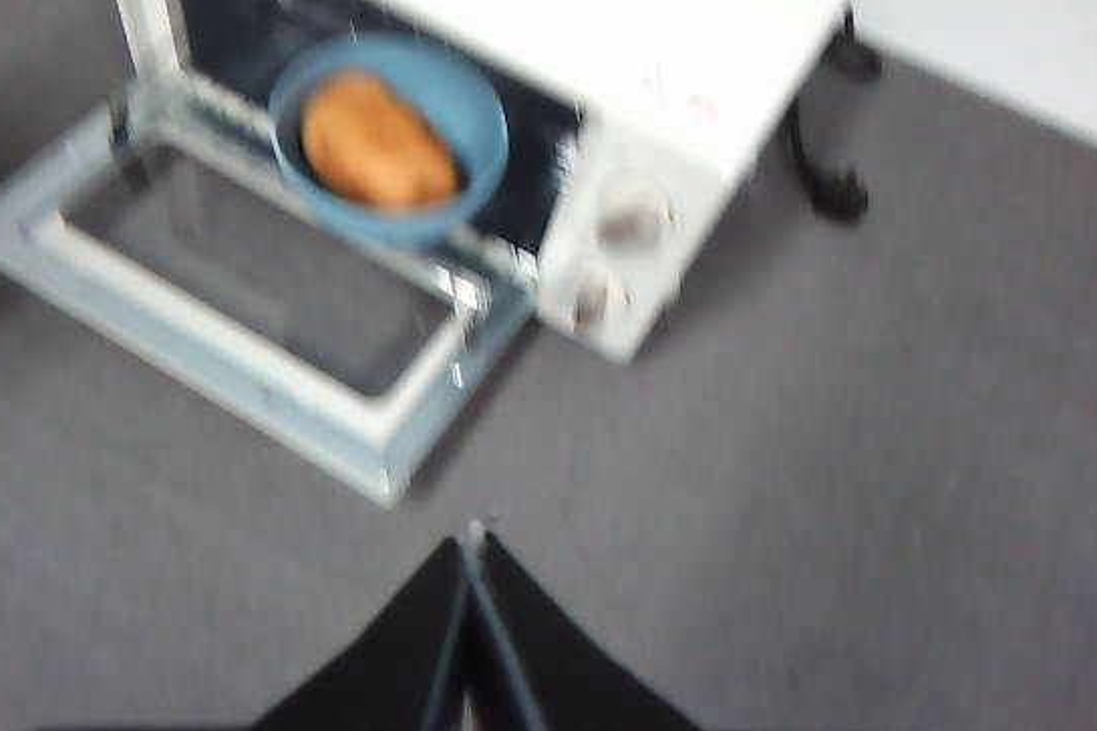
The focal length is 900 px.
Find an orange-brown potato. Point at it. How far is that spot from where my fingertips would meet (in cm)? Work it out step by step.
Where the fingertips would meet: at (476, 556), depth ≈ 13.4 cm
Orange-brown potato: at (377, 141), depth ≈ 45.0 cm
Ahead = object depth − fingertip depth = 45.0 − 13.4 = 31.6 cm
Right of the fingertips ≈ -4.9 cm
Down from the fingertips ≈ -14.5 cm
Total distance = √(ahead² + right² + down²) = √(31.6² + (-4.9)² + (-14.5)²) = 35.1 cm
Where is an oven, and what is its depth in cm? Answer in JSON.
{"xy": [622, 5], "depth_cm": 42.4}
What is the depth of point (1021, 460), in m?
0.58
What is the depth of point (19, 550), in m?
0.47
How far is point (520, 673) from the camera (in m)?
0.09
